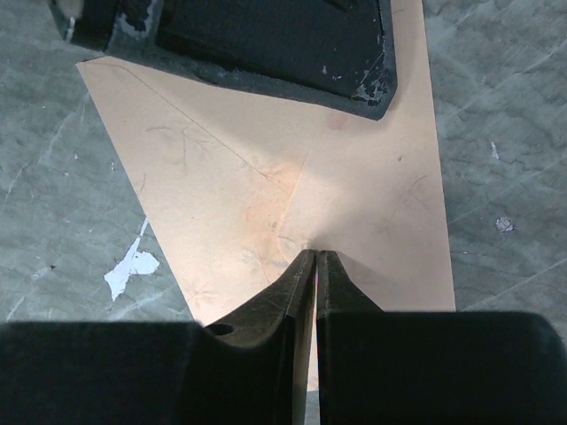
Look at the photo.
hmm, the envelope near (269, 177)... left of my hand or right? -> Left, I think.
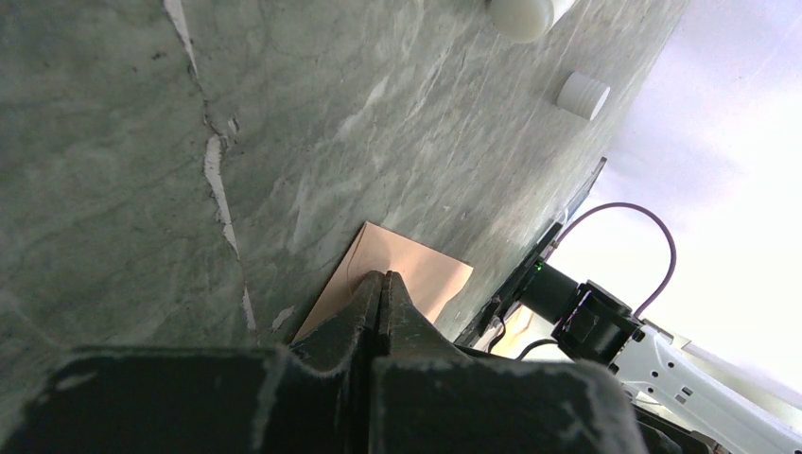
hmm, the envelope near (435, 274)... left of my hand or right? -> Right, I think.
